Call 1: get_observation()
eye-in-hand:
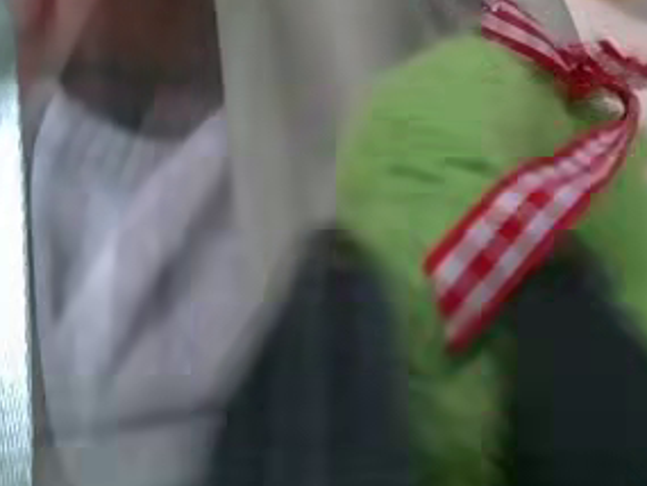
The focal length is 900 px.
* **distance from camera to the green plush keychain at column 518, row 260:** 78 millimetres
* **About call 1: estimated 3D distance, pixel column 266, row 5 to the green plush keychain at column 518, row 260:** 56 millimetres
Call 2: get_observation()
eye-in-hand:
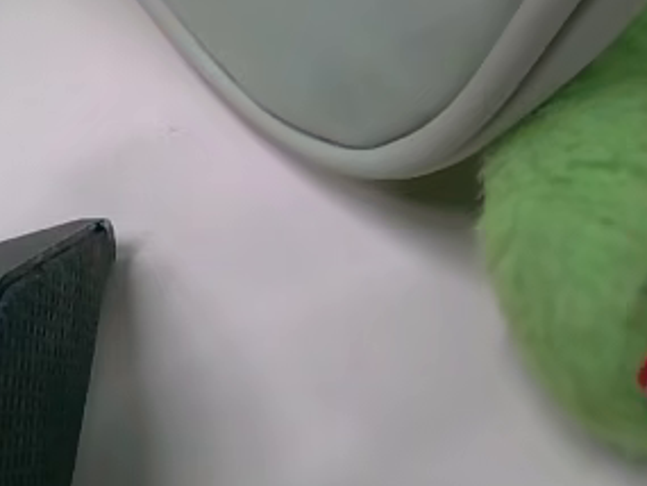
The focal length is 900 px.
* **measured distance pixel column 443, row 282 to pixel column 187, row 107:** 40 millimetres
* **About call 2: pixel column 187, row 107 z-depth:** 116 millimetres
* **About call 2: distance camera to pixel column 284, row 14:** 110 millimetres
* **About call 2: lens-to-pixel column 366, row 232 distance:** 112 millimetres
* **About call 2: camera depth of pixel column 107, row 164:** 112 millimetres
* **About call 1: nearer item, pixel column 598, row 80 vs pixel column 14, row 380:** pixel column 598, row 80
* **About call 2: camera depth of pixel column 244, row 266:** 108 millimetres
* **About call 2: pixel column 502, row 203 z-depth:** 97 millimetres
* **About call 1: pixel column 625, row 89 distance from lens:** 102 millimetres
